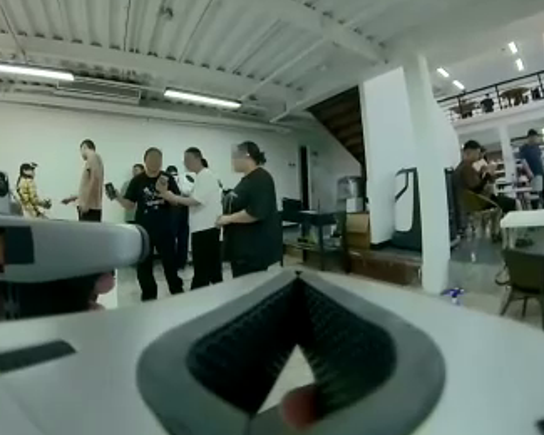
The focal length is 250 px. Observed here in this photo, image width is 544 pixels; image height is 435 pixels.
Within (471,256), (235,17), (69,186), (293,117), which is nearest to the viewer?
(235,17)

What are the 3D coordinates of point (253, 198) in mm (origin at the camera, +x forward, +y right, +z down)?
(1725, -126, -128)

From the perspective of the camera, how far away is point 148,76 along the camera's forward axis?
2.969m

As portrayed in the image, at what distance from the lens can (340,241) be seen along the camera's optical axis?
3.280 meters

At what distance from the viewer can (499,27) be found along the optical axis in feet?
4.160

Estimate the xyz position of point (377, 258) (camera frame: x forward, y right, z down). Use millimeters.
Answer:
(2790, 1183, 502)

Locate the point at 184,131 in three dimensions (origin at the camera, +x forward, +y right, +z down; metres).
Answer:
(4.012, -1.502, -1.400)

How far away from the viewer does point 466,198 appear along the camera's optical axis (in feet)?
7.265

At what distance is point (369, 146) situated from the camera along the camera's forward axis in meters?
2.895

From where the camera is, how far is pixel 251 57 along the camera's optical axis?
2.628m

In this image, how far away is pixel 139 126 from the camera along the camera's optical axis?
145.60 inches

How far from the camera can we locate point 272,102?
3982mm

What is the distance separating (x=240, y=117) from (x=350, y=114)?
1927mm

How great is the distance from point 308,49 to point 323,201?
2.894m

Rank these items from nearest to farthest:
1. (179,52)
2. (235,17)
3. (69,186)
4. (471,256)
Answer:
(235,17) → (471,256) → (179,52) → (69,186)

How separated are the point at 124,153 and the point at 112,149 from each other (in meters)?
0.193

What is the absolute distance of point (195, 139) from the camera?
4.107 meters

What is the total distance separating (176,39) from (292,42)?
1.284m

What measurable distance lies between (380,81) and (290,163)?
7.341 ft

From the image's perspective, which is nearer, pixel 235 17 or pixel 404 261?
pixel 235 17

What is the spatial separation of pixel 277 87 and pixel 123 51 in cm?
216.4

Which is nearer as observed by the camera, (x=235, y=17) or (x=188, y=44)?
(x=235, y=17)

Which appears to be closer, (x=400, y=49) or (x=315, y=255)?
(x=400, y=49)
